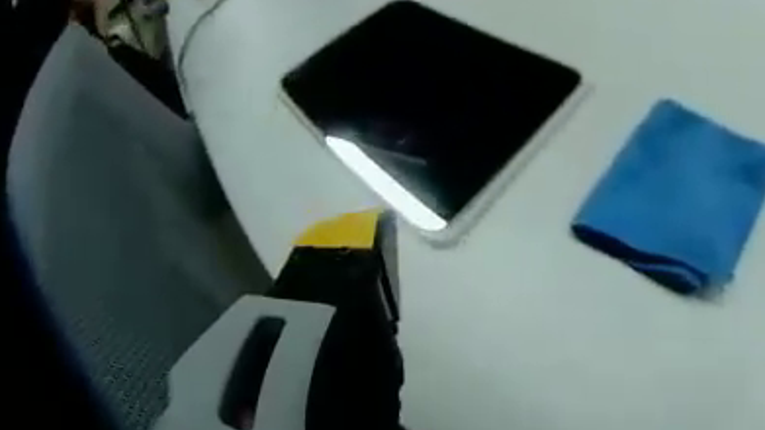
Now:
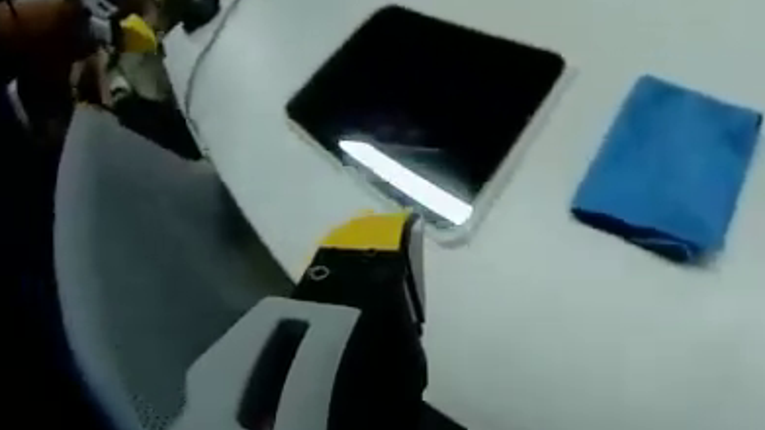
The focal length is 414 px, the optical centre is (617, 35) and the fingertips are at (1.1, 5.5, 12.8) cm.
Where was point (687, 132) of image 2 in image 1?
[703, 161]
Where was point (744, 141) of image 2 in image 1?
[760, 176]
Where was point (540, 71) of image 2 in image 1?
[554, 84]
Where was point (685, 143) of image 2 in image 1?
[700, 172]
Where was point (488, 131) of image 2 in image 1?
[490, 137]
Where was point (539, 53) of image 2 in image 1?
[555, 66]
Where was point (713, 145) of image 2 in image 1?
[728, 176]
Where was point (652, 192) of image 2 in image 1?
[661, 218]
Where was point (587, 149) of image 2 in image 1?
[596, 167]
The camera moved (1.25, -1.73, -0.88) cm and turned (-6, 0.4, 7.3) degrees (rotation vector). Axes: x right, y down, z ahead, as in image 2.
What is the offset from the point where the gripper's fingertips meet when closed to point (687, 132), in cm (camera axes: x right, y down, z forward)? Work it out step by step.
In image 1: (703, 161)
Lens distortion: small
Without the rotation = (703, 161) rotated by (6, -0.4, -7.3) degrees = (710, 104)
Shift in y = 104 - 132 = -28 px
Pixels from centre = 104 - 35 = 69 px
Depth = (focal length · move down - pixels from centre · move ahead) / shift = (414 · (-1.73) - 69 · (-0.88)) / (-28) = (-716.22 - (-60.72)) / (-28) = -655.5 / (-28) = 23.4 cm
Right of the camera ≈ 4.1 cm
Down from the camera ≈ 5.7 cm
Offset = (right, down, depth) - fingertips = (4.1, 5.7, 23.4) - (1.1, 5.5, 12.8) = (3.0, 0.2, 10.6) cm
Would the fingertips close on that exact spot? no
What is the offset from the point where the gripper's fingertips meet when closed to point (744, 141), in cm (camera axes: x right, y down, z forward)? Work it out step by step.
In image 1: (760, 176)
Lens distortion: too large to triangulate
Estimated depth ≈ 23.4 cm
Right of the camera ≈ 7.6 cm
Down from the camera ≈ 6.4 cm
Offset = (right, down, depth) - fingertips = (7.6, 6.4, 23.4) - (1.1, 5.5, 12.8) = (6.5, 0.9, 10.6) cm
Would the fingertips close on that exact spot? no
